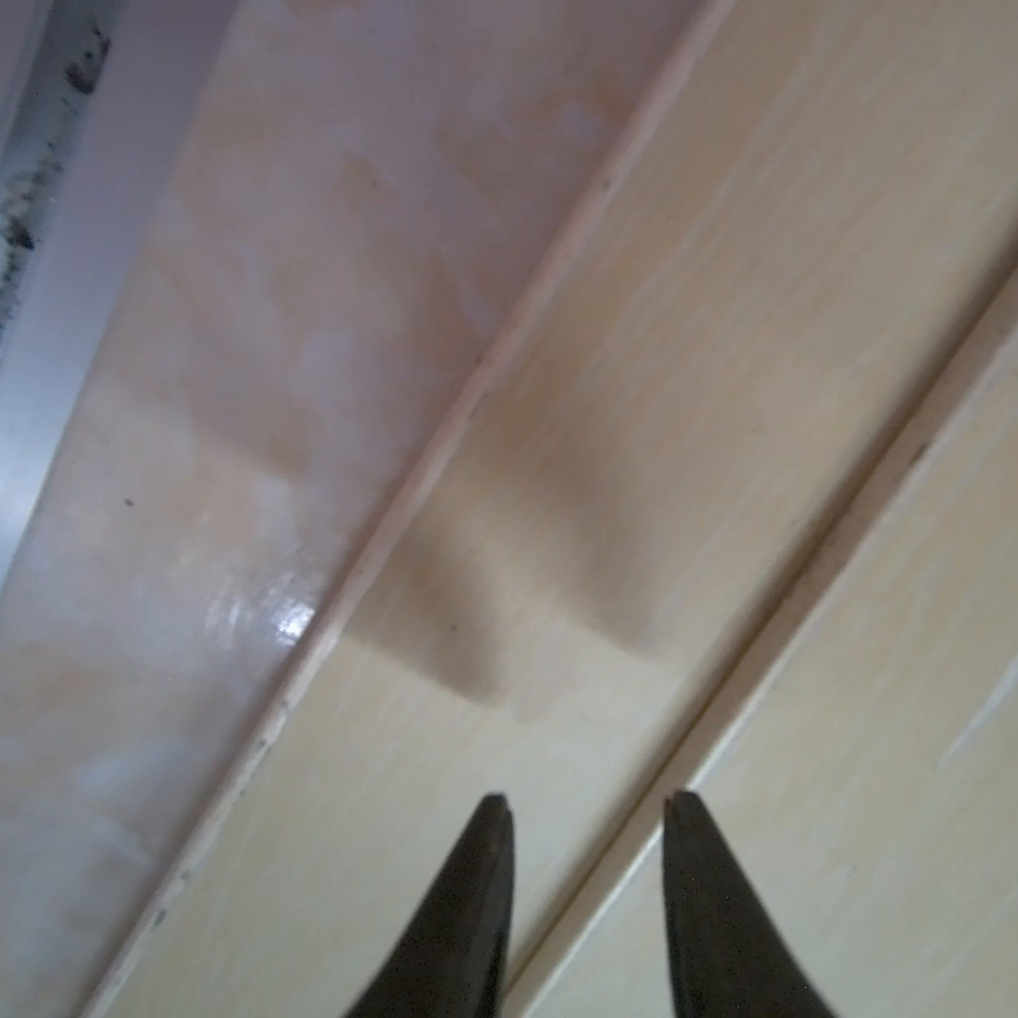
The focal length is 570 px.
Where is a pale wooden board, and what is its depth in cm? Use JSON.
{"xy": [806, 224], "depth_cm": 10.0}
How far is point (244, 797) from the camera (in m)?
0.110
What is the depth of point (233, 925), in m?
0.120
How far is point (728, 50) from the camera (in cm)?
8.9
